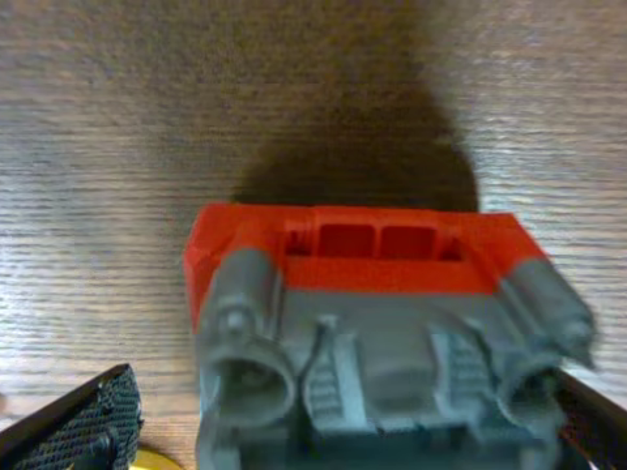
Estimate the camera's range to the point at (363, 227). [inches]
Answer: 2.8 in
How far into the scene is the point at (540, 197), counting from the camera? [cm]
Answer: 10.6 cm
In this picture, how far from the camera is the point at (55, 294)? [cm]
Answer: 11.8 cm
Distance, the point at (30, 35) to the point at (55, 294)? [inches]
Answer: 2.6 in
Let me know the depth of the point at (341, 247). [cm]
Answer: 7.3 cm
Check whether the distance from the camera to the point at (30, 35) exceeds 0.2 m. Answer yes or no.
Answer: No
